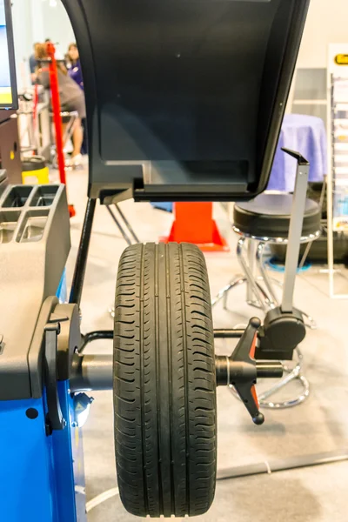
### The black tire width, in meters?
0.2

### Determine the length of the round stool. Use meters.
0.7

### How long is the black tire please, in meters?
0.6

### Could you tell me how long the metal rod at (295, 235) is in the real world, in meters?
0.4

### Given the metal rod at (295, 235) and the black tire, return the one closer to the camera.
black tire

